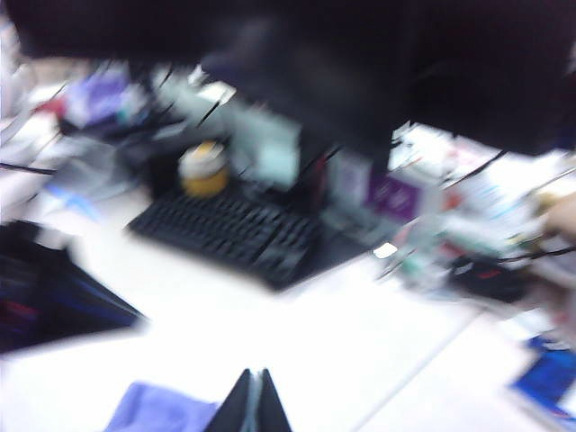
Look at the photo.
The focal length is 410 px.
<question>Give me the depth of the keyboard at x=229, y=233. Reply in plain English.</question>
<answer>Looks like 722 millimeters.</answer>
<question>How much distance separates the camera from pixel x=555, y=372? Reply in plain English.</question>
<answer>That's 484 millimeters.</answer>
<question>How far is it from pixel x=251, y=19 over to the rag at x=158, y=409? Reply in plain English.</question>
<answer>Roughly 526 millimeters.</answer>
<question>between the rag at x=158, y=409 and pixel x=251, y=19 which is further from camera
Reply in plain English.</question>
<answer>Pixel x=251, y=19 sits farther back.</answer>
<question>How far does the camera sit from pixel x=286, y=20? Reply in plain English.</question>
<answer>Somewhere near 507 millimeters.</answer>
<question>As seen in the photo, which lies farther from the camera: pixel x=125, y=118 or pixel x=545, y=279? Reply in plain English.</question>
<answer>It would be pixel x=125, y=118.</answer>
